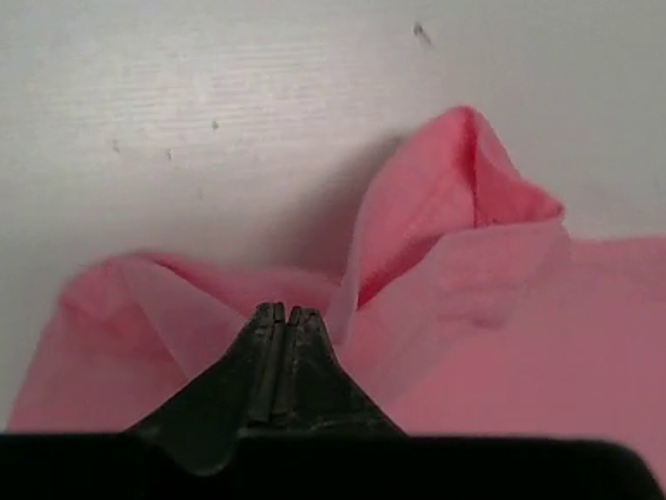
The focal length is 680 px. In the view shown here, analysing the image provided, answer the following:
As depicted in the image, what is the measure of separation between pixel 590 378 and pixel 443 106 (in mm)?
137

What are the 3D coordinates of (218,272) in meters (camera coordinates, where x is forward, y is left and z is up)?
(0.259, 0.044, -0.009)

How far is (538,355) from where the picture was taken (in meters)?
0.30

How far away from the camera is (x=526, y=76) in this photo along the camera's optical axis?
0.912 ft

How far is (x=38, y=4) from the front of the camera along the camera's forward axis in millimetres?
237

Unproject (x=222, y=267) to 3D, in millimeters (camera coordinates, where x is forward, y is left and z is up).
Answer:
(261, 43, -7)

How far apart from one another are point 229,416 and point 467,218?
0.20m

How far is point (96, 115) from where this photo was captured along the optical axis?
0.24 meters

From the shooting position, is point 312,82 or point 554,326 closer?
point 312,82

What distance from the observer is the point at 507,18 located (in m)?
0.27

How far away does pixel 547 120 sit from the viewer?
28.2 centimetres

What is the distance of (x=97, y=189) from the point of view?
9.77 inches

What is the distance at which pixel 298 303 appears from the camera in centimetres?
26.1

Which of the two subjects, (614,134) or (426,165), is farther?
(614,134)

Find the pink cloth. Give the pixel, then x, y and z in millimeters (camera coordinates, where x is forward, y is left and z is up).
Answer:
(431, 239), at (262, -38, 4)

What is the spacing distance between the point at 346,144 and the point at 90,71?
99 mm

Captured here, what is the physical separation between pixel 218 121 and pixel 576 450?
9.22 inches
